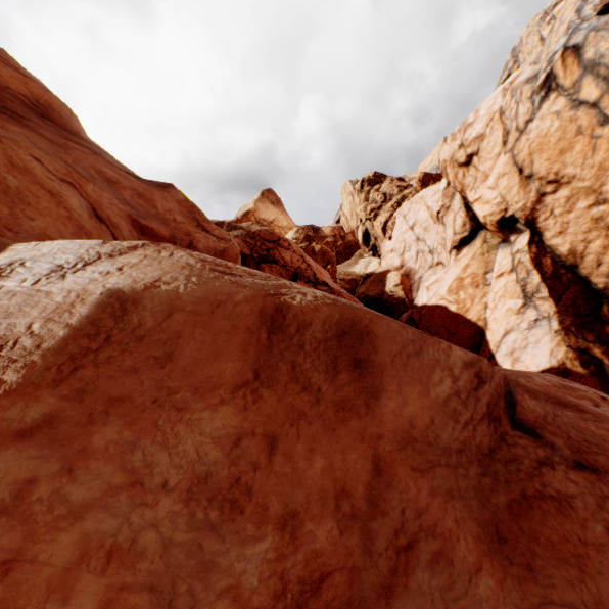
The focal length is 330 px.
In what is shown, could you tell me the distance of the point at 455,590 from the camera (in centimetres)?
177

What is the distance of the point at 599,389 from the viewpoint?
13138 millimetres

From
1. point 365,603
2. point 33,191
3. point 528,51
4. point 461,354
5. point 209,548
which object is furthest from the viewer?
point 528,51

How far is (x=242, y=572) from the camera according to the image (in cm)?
148

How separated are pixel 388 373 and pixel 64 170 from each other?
640 centimetres

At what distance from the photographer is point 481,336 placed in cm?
1951

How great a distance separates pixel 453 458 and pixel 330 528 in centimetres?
110

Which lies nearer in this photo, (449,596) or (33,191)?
(449,596)

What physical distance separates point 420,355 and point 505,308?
17897 mm

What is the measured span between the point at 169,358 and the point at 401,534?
170 cm

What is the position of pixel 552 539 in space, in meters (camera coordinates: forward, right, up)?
(2.12, 1.67, -1.58)

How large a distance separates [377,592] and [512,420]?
6.71ft

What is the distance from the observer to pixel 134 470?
4.85 feet

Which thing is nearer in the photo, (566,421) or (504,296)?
(566,421)

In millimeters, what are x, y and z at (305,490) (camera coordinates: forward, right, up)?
(1793, 6, -1041)

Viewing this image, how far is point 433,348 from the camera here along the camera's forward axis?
2.50 metres

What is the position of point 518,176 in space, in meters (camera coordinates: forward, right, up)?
(16.96, 11.17, 6.65)

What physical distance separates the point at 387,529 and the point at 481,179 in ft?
75.0

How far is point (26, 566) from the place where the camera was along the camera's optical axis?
122cm

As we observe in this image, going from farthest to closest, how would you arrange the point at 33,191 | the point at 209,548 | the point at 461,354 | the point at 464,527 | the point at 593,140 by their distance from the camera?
the point at 593,140 → the point at 33,191 → the point at 461,354 → the point at 464,527 → the point at 209,548

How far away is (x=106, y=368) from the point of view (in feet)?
5.67

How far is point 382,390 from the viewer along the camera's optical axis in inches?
87.4
